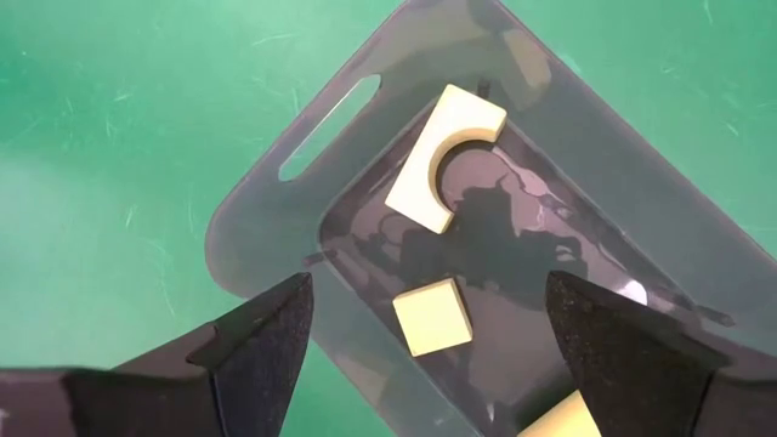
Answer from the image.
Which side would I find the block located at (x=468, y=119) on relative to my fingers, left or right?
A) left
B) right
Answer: B
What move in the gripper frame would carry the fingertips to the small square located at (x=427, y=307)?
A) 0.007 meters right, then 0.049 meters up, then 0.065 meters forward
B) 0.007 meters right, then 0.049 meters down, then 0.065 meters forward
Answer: B
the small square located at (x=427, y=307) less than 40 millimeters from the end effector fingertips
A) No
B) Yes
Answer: A
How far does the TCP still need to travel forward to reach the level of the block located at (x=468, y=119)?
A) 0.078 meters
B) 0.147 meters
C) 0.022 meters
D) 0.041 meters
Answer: A
